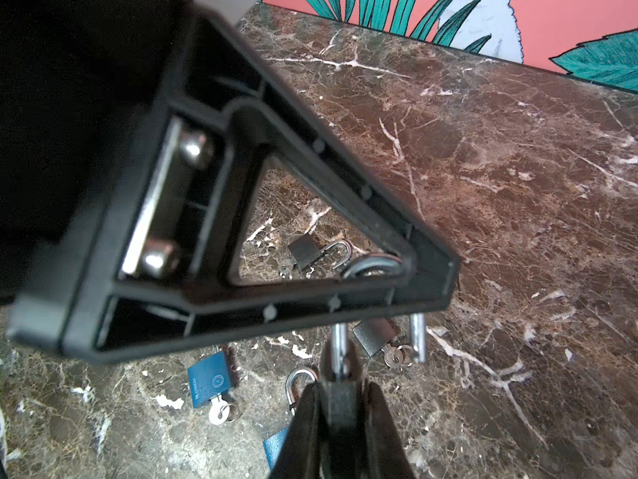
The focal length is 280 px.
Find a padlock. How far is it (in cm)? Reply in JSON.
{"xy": [210, 376], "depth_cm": 26.1}
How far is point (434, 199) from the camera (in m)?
0.321
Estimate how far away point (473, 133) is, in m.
0.354
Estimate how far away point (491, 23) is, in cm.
41.2
